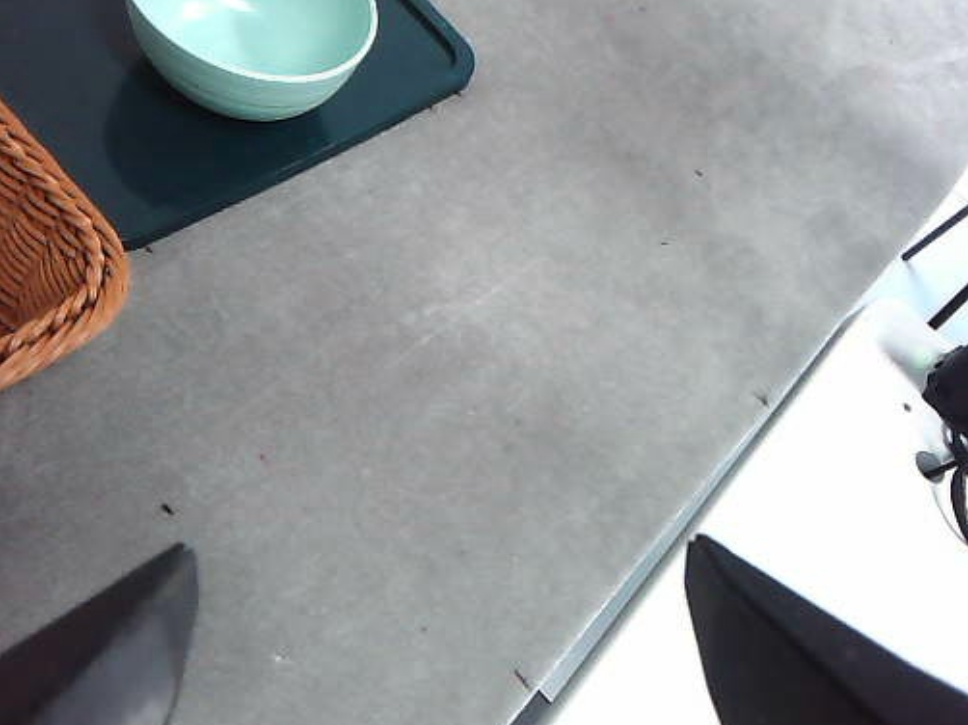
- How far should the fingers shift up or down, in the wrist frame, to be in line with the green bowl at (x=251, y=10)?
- up 79 millimetres
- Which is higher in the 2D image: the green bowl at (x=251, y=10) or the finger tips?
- the green bowl at (x=251, y=10)
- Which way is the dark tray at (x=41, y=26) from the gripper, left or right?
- left
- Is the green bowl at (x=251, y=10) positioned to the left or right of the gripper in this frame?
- left
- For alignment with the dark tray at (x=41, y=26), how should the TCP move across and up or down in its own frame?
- left 199 millimetres, up 71 millimetres
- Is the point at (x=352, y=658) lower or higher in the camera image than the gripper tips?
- lower
